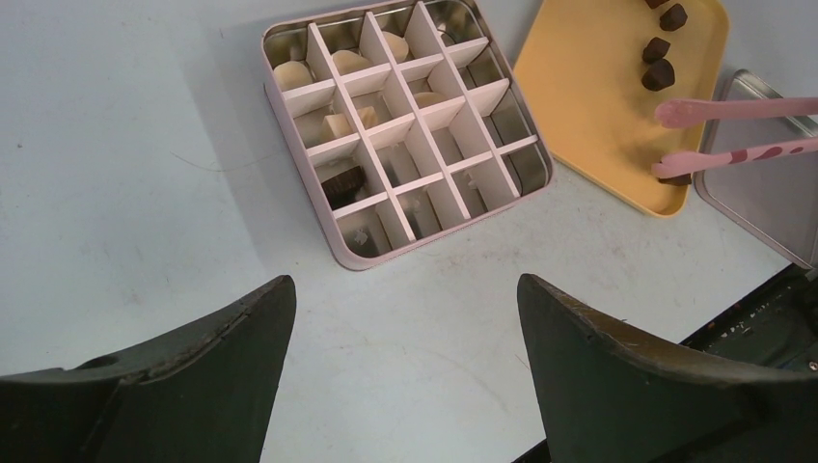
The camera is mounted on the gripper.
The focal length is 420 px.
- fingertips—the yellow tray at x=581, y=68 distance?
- The fingertips are 38 centimeters from the yellow tray at x=581, y=68.
